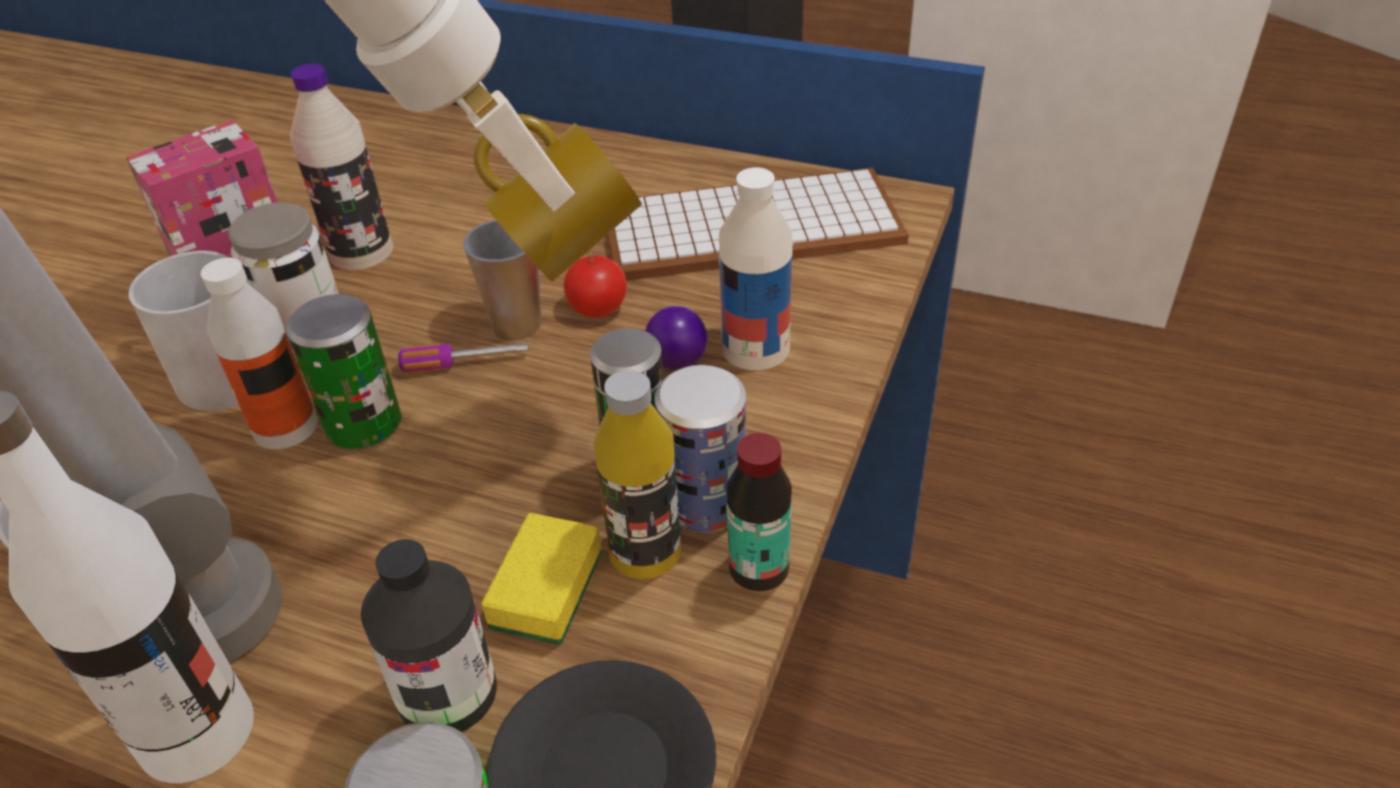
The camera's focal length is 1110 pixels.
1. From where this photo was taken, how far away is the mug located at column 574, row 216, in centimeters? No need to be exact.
Approximately 78 centimetres.
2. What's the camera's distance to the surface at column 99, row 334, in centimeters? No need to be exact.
Approximately 107 centimetres.
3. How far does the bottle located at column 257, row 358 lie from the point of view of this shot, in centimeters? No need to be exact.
Approximately 88 centimetres.
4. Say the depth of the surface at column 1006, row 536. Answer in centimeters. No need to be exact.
Approximately 174 centimetres.
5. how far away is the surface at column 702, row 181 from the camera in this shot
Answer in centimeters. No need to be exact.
Approximately 123 centimetres.
